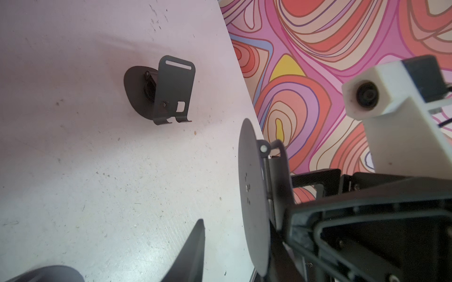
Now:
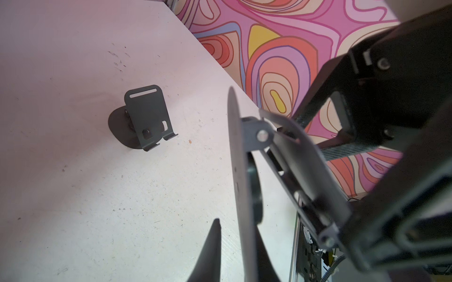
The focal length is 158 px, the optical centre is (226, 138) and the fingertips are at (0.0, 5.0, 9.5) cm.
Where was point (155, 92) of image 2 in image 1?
[188, 70]
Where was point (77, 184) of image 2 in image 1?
[67, 126]
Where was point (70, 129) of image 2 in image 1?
[80, 62]
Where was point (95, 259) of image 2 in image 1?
[55, 222]
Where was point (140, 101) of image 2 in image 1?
[170, 71]
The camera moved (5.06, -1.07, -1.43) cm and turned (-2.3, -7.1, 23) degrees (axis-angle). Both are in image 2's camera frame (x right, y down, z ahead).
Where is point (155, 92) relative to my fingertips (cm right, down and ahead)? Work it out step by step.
Match in image 1: (188, 70)
Lens distortion: small, but non-square pixels can throw off triangulation
Depth ≈ 24.2 cm
Right of the camera ≈ -11.0 cm
Down from the camera ≈ -6.6 cm
From the fingertips = (right, down, depth) - fingertips = (-11.0, -6.6, 24.2) - (0.0, 5.0, 9.5) = (-11.0, -11.6, 14.7) cm
Would closing now pinch that exact spot? no
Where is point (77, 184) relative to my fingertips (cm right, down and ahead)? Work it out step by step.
Match in image 1: (67, 126)
Lens distortion: small
With the camera's turn undone = (67, 126) rotated by (2.3, 7.1, -23) degrees = (108, 174)
Parallax in x = 108 - 77 = 31 px
Pixels from centre = 108 - 226 = -118 px
Depth = (focal length × move right - pixels from centre × move ahead) / parallax = (158 × 5.06 - (-118) × (-1.43)) / 31 = (799.48 - 168.74) / 31 = 630.74 / 31 = 20.3 cm
Right of the camera ≈ -19.3 cm
Down from the camera ≈ 5.6 cm
From the fingertips = (right, down, depth) - fingertips = (-19.3, 5.6, 20.3) - (0.0, 5.0, 9.5) = (-19.3, 0.6, 10.8) cm
Would closing now pinch that exact spot? no
